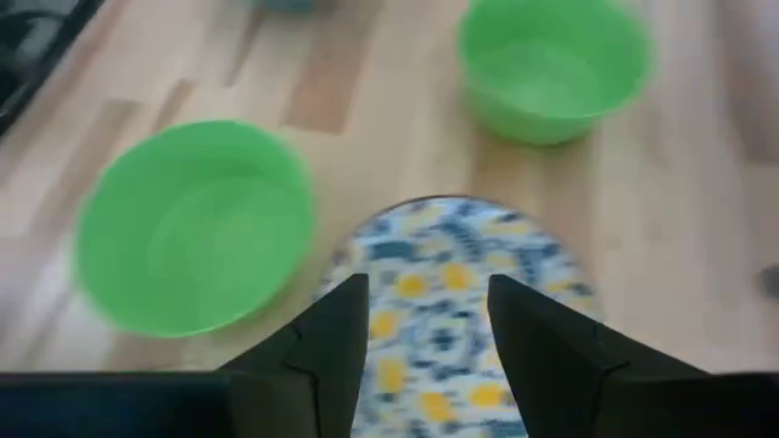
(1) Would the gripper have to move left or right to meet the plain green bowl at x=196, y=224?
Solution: Left.
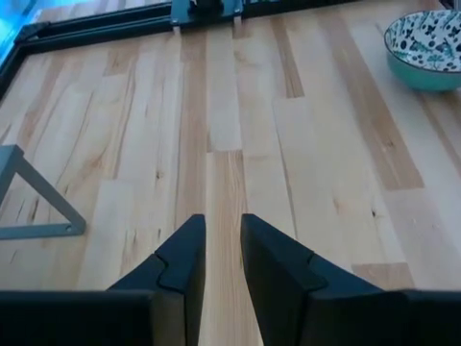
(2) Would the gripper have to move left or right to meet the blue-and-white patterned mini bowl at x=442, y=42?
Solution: Right.
